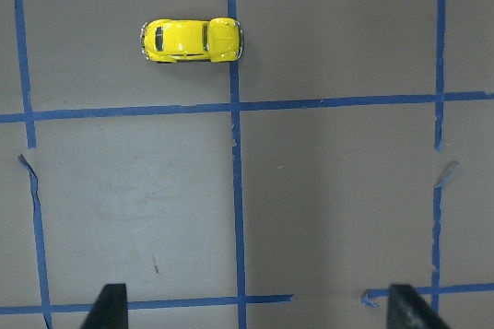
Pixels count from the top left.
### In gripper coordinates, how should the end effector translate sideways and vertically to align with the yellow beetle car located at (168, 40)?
Left 0.07 m, up 0.13 m

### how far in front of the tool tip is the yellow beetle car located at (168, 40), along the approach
0.31 m

